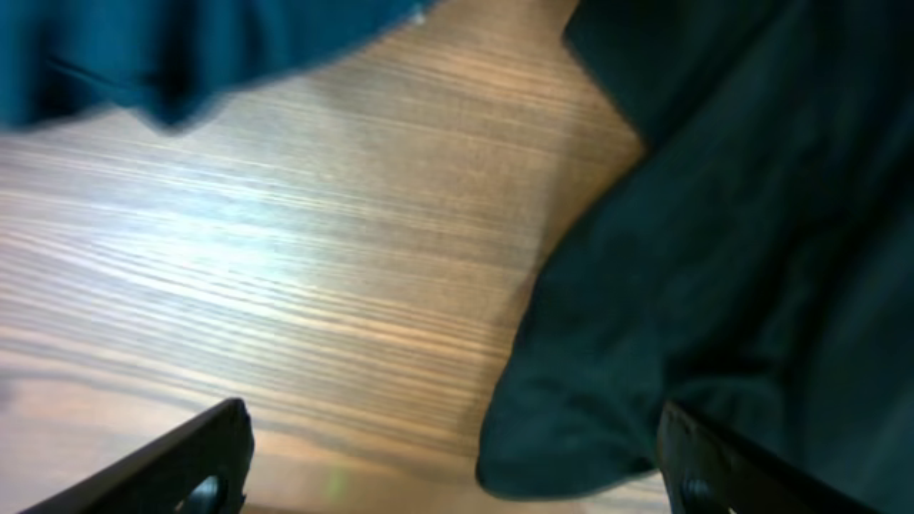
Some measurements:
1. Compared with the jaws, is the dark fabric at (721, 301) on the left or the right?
Right.
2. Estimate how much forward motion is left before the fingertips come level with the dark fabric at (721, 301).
15.1cm.
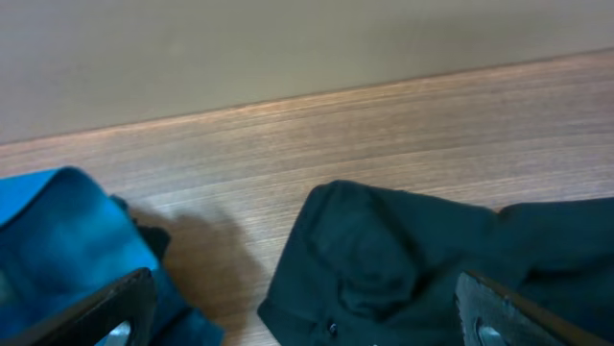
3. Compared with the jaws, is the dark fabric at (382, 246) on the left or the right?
Right.
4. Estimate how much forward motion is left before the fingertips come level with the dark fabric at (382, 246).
14.7cm.
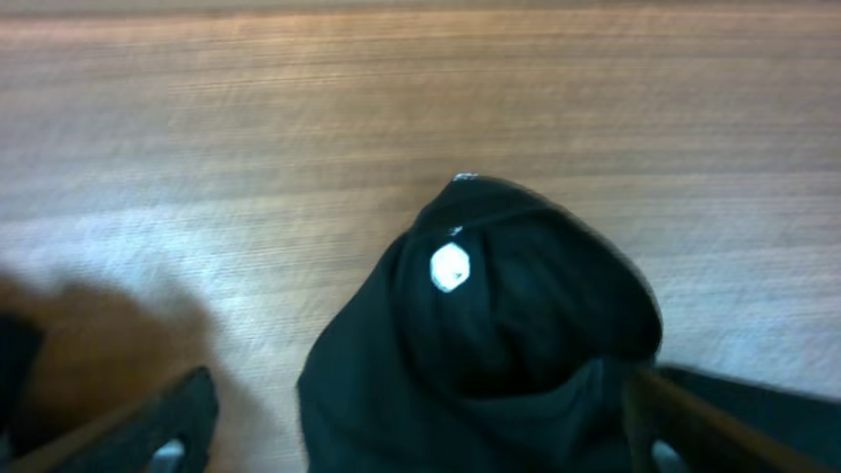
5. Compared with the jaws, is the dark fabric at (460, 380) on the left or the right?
Right.
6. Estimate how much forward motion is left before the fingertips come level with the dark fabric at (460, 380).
7.9cm.
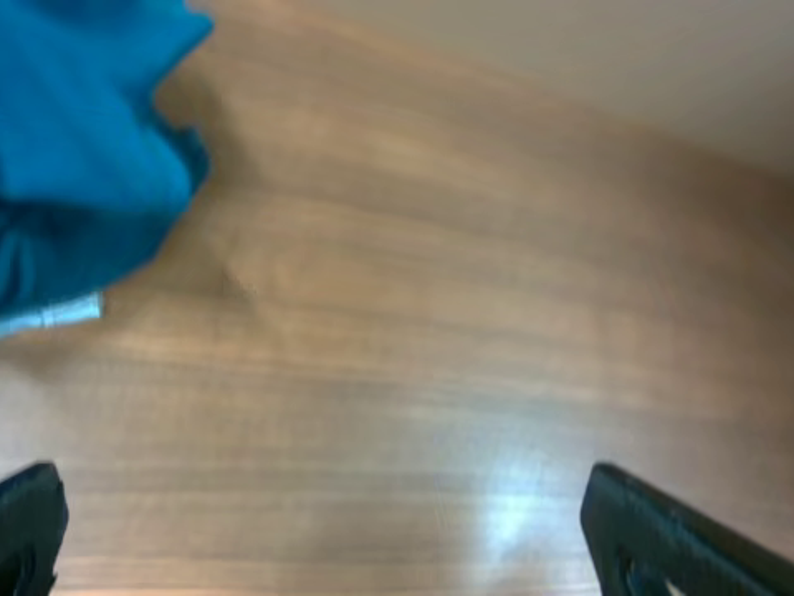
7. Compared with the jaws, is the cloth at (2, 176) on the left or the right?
Left.
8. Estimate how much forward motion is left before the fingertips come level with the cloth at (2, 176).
17.1cm.
